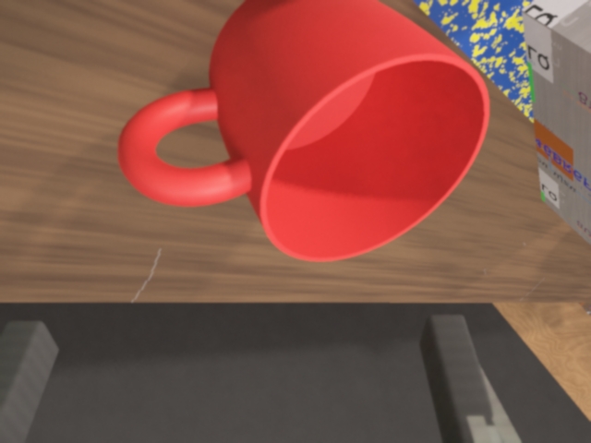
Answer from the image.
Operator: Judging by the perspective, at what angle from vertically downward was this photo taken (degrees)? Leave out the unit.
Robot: 53
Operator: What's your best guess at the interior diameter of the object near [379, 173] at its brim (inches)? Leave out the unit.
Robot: 2.7
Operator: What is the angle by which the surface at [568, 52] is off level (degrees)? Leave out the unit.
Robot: 90
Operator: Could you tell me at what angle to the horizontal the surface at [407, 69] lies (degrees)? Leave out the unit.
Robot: 84
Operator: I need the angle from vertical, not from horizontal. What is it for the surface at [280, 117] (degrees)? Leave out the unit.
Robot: 0
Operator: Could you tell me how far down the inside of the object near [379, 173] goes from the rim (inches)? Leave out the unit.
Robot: 2.1
